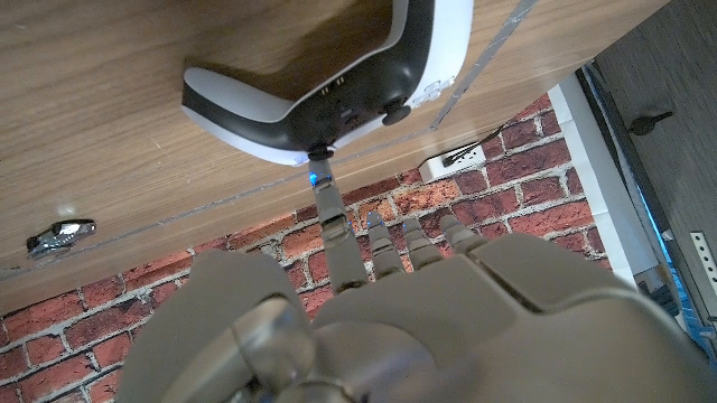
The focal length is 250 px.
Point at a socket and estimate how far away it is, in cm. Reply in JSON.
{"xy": [434, 171], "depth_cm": 58.8}
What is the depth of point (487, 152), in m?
0.642
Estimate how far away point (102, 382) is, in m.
0.611
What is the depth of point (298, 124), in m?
0.148
